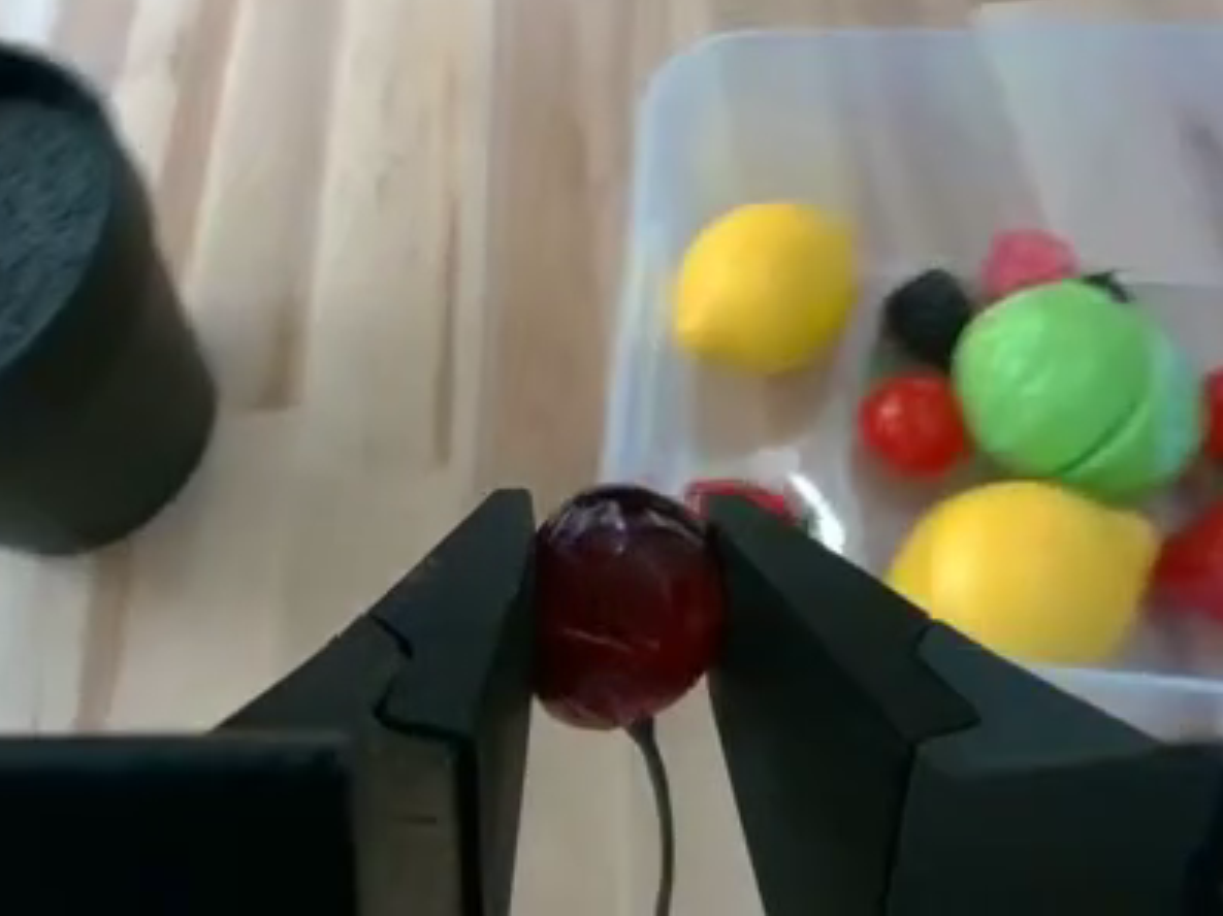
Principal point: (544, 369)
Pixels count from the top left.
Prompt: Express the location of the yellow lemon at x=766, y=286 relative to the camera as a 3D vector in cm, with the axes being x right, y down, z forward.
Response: (5.4, -2.0, 24.5)

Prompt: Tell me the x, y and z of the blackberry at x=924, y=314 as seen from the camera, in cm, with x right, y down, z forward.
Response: (9.7, -1.4, 25.5)

